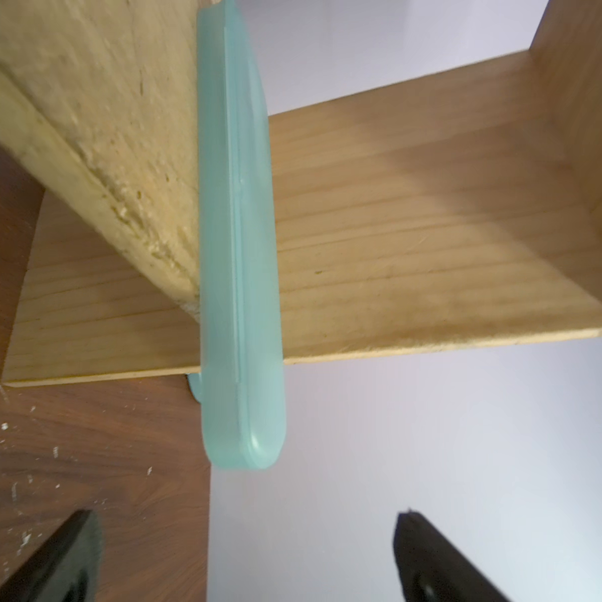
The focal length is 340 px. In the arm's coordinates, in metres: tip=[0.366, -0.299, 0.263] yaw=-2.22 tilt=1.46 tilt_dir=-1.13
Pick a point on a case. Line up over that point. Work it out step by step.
Case: at (241, 313)
Where the gripper would land: left of the image
Offset right in the image ~ -0.001 m
Offset up in the image ~ 0.068 m
Image right, in the arm's axes = (cos(yaw), sin(yaw)) = (cos(-2.22), sin(-2.22)) = (-0.605, -0.797)
Image up, in the arm's axes = (-sin(yaw), cos(yaw)) = (0.797, -0.605)
Move = offset right * image right + offset up * image up = -0.001 * (-0.605, -0.797) + 0.068 * (0.797, -0.605) = (0.055, -0.040) m
Target = tip + move = (0.366, -0.299) + (0.055, -0.040) = (0.421, -0.339) m
Length of the move = sqrt(0.055**2 + (-0.040)**2) = 0.068 m
Lined up before the move (within 0.02 m)? 0.068 >= 0.02, so no
